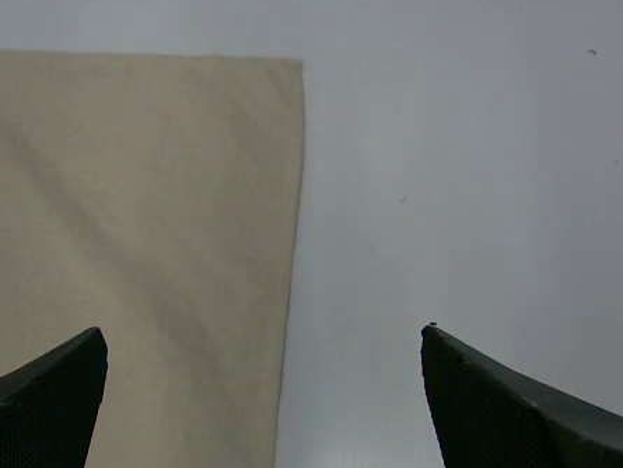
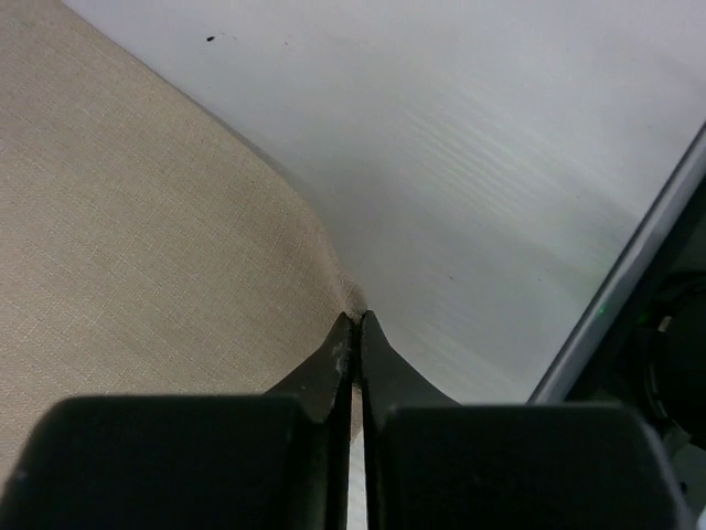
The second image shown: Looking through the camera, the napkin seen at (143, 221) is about 15 centimetres away.
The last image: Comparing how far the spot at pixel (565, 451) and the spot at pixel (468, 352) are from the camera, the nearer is the spot at pixel (565, 451).
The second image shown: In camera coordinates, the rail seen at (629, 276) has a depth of 18 centimetres.
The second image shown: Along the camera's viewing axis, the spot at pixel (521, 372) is 17 centimetres out.
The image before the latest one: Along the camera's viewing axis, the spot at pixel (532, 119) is 42 centimetres out.
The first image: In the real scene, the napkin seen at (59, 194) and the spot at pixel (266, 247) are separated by 16 centimetres, point to point.
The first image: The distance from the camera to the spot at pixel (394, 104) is 42 centimetres.
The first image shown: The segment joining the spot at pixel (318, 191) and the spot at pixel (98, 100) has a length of 18 centimetres.
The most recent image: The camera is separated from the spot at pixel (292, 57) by 16 centimetres.
